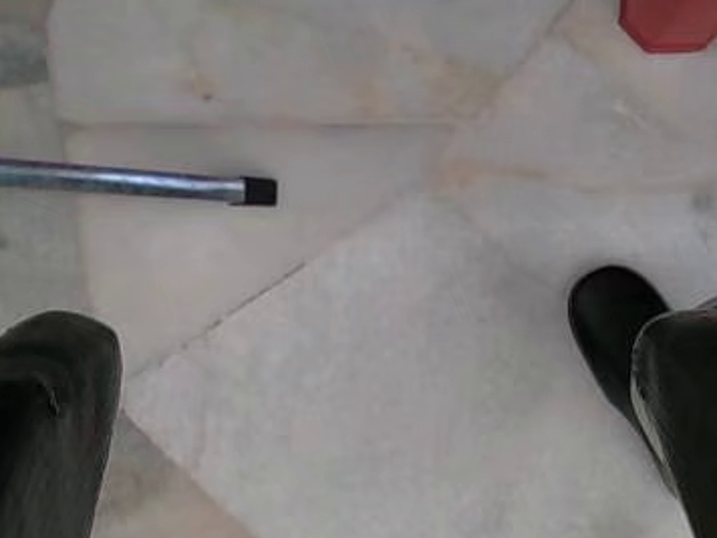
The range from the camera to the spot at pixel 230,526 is six hundred sixty-nine millimetres.
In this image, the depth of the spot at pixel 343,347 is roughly six hundred forty-seven millimetres.
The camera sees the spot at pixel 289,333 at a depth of six hundred fifty-four millimetres.
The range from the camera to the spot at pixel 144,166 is six hundred seventy-one millimetres.
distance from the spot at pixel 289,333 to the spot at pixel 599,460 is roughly two hundred fifty-seven millimetres
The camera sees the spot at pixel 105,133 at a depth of six hundred seventy-six millimetres.
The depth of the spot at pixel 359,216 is six hundred forty-two millimetres.
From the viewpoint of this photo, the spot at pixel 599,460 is six hundred sixteen millimetres away.
